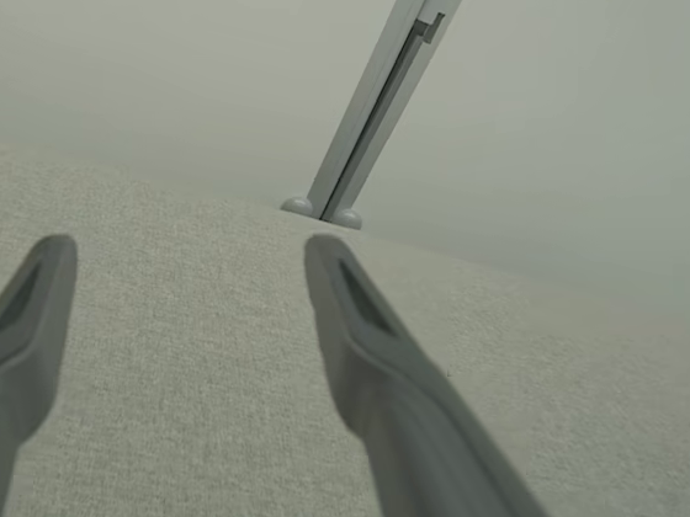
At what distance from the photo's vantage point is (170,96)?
26.34 inches

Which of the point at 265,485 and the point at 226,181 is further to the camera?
the point at 226,181

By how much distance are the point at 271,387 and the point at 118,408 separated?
7.6cm

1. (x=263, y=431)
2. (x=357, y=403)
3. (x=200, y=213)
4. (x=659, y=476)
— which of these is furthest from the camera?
(x=200, y=213)

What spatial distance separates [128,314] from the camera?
0.288 metres

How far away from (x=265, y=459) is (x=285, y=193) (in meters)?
0.545

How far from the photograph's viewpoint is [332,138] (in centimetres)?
74.4

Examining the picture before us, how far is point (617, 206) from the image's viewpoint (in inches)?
34.53

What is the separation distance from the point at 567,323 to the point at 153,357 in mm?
330

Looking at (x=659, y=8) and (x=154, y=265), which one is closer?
(x=154, y=265)

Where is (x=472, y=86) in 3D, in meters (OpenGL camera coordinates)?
(0.146, 0.203, -0.740)

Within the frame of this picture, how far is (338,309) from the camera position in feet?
0.290

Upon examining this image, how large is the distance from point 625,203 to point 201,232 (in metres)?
0.670

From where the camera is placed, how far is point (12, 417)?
0.071 metres

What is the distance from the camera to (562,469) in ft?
1.107

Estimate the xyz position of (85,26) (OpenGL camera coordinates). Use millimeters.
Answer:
(-280, 255, -602)

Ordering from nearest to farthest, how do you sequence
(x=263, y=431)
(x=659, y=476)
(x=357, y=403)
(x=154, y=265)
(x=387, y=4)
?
(x=357, y=403) → (x=263, y=431) → (x=154, y=265) → (x=659, y=476) → (x=387, y=4)

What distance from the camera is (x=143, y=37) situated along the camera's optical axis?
24.54 inches

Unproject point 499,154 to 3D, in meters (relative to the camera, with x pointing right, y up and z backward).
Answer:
(0.187, 0.131, -0.801)

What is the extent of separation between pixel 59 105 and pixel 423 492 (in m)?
0.699

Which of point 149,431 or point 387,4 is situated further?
point 387,4

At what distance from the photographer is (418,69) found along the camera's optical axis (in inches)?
28.09

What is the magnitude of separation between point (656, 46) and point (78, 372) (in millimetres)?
745
